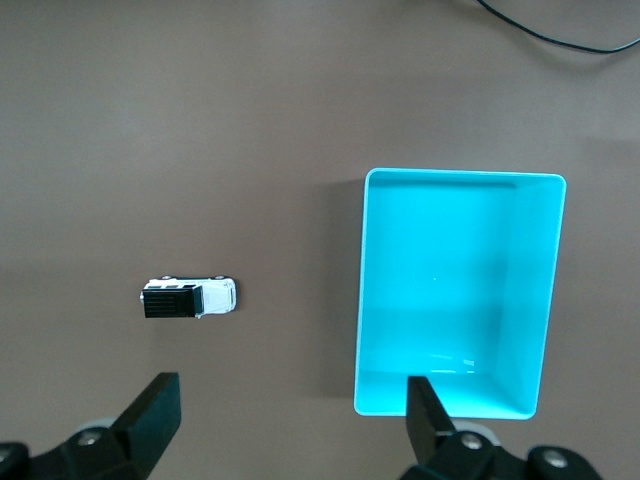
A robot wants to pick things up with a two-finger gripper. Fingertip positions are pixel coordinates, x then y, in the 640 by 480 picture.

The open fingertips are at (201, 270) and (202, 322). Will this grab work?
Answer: Yes

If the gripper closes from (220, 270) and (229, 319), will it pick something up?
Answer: No

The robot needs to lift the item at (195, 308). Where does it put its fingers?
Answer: [[187, 270], [194, 321]]

